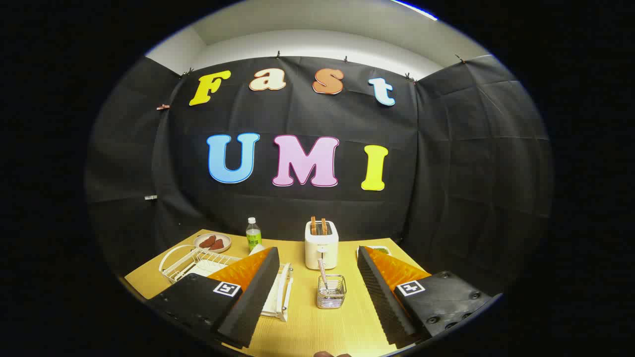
What's the z-distance of the striped handle at (322, 272) from the camera? Answer in a sentence. The striped handle at (322, 272) lies at roughly 38.8 cm from the camera.
I need to know if the pale plate at (225, 241) is closer than 30 cm to the camera. No
What's the as-the-crow-flies distance from the pale plate at (225, 241) to the striped handle at (322, 272)? Answer in a sentence. Taking depth into account, the pale plate at (225, 241) and the striped handle at (322, 272) are 55.4 cm apart.
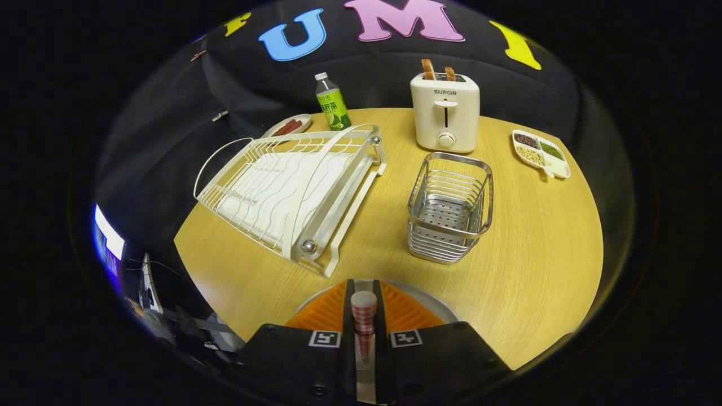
What's the z-distance of the white toaster at (445, 113) from the camera? Answer in a sentence. The white toaster at (445, 113) lies at roughly 24.0 cm from the camera.
I need to know if the green-labelled bottle at (333, 104) is closer than 21 cm to the camera. No
What's the as-the-crow-flies distance from the white toaster at (445, 113) to the spot at (221, 127)? Answer in a sentence. Taking depth into account, the white toaster at (445, 113) and the spot at (221, 127) are 115.4 cm apart.
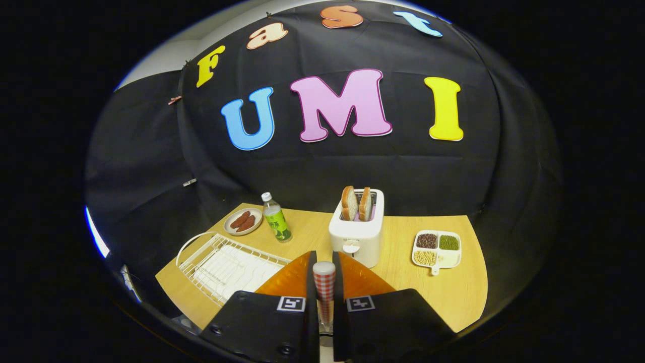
What's the z-distance of the spot at (286, 72) from the camera? Answer in a sentence. The spot at (286, 72) lies at roughly 48.8 cm from the camera.
I need to know if the spot at (447, 193) is closer than 40 cm to the camera. No
What's the as-the-crow-flies distance from the spot at (447, 193) to the spot at (331, 167)? Answer in a sentence. Taking depth into account, the spot at (447, 193) and the spot at (331, 167) are 53.2 cm apart.
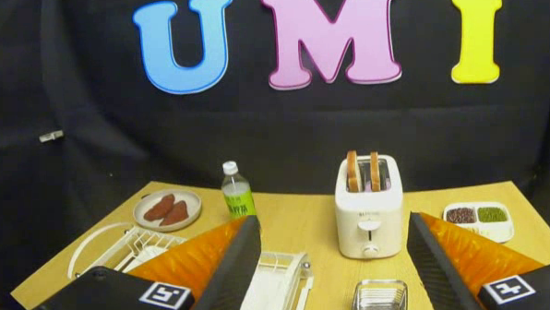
What's the z-distance of the green-labelled bottle at (237, 191) from the camera? Answer in a sentence. The green-labelled bottle at (237, 191) lies at roughly 62.5 cm from the camera.
I need to know if the white toaster at (369, 207) is closer than 80 cm to the camera. Yes
What's the as-the-crow-flies distance from the white toaster at (369, 207) to the green-labelled bottle at (237, 191)? Answer in a sentence. Taking depth into account, the white toaster at (369, 207) and the green-labelled bottle at (237, 191) are 27.0 cm apart.
